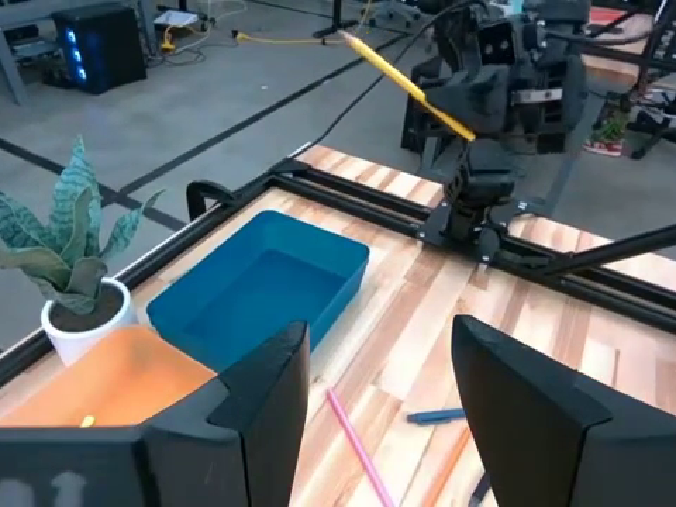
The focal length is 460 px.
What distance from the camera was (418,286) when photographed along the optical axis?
0.686m

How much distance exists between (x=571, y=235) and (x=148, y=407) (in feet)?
2.366

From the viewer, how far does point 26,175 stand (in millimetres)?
2306

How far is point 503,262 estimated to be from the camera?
0.723 metres

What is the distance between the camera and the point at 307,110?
3089 mm

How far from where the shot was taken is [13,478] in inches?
1.42

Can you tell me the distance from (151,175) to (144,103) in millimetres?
954

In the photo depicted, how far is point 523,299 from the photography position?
67.7 centimetres

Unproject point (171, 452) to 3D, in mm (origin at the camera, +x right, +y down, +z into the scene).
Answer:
(-15, 17, 39)

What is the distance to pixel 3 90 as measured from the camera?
10.127ft

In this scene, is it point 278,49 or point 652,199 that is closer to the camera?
point 652,199

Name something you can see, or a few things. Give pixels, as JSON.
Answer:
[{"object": "pencil", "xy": [403, 76]}]

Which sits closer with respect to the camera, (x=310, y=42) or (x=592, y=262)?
(x=592, y=262)

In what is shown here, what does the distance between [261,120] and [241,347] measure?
2570mm

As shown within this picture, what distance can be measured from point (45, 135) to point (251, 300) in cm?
264.7

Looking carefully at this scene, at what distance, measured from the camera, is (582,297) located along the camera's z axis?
2.237ft

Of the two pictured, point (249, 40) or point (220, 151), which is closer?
point (220, 151)

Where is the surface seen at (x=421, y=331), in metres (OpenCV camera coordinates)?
(0.114, 0.106, 0.619)
